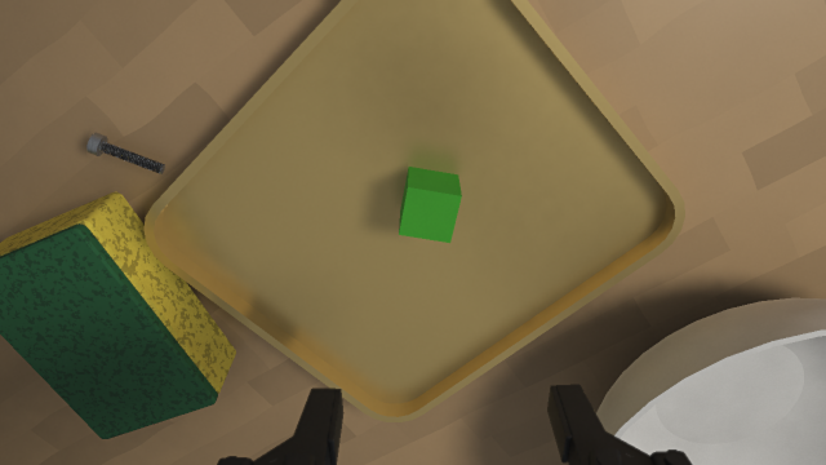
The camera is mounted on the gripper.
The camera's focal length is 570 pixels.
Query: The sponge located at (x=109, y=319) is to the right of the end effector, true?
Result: no
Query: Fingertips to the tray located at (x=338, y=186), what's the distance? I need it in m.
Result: Looks like 0.132 m.
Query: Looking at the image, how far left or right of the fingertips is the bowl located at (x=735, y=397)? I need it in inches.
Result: I'd say 6.8 in right.
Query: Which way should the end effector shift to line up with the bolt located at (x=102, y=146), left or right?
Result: Pretty sure it's left.
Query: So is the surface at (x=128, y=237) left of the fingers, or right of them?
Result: I'm going with left.
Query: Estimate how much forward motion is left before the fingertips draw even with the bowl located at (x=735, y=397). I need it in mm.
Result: 121 mm in the pointing direction.
